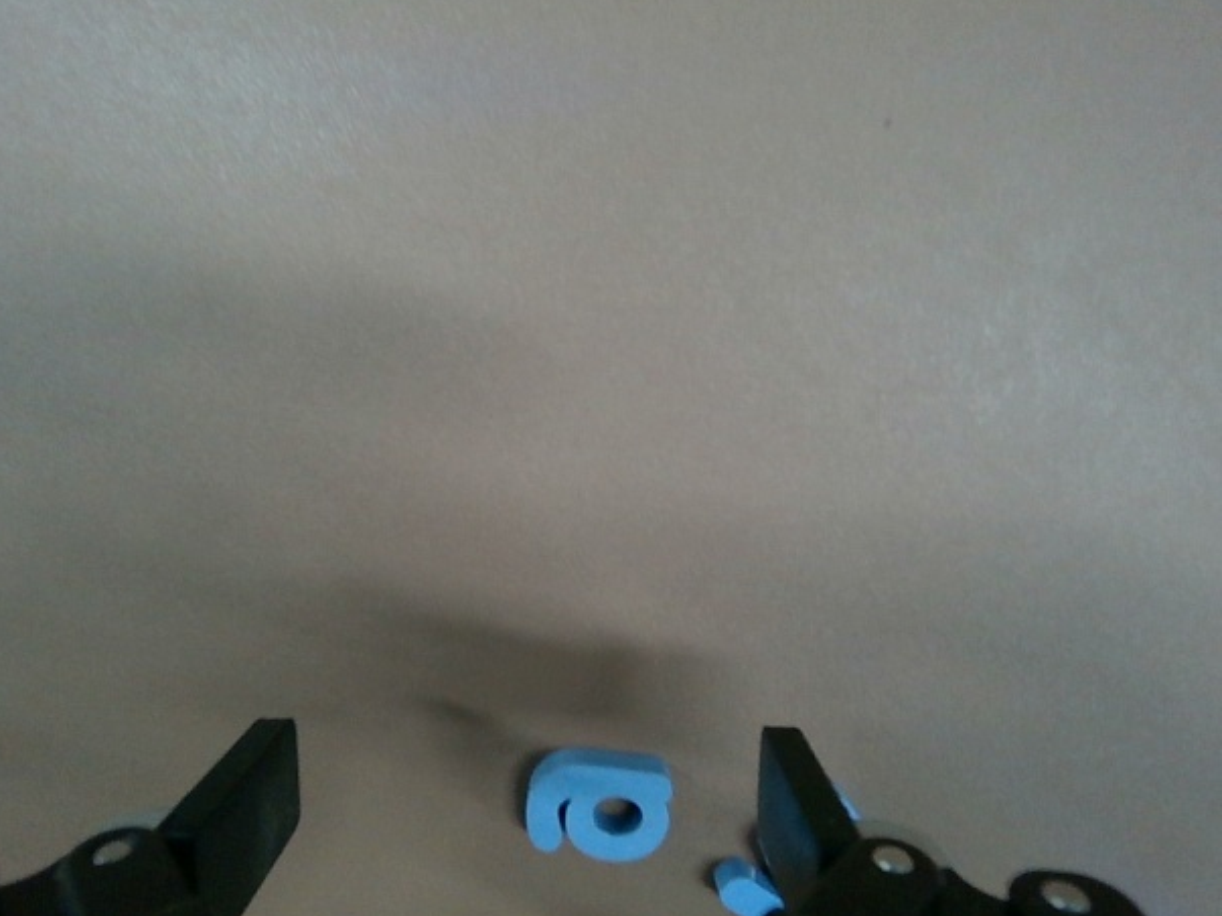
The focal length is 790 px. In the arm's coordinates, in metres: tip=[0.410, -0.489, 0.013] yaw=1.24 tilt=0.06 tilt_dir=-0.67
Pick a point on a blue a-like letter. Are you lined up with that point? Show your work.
Blue a-like letter: pixel (576, 781)
Going straight down, the gripper lands at: (537, 717)
Gap right in the picture: about 0.008 m
Gap up in the picture: about -0.012 m
Picture right, in the arm's axes = (cos(yaw), sin(yaw)) = (cos(1.24), sin(1.24)) = (0.325, 0.946)
Picture up, in the arm's axes = (-sin(yaw), cos(yaw)) = (-0.946, 0.325)
Move = gap right * picture right + gap up * picture up = 0.008 * (0.325, 0.946) + (-0.012) * (-0.946, 0.325) = (0.014, 0.004) m
Target = tip + move = (0.410, -0.489) + (0.014, 0.004) = (0.424, -0.485) m
Length of the move = sqrt(0.014^2 + 0.004^2) = 0.015 m
Lined up (within 0.02 m)? 0.015 < 0.02, so yes
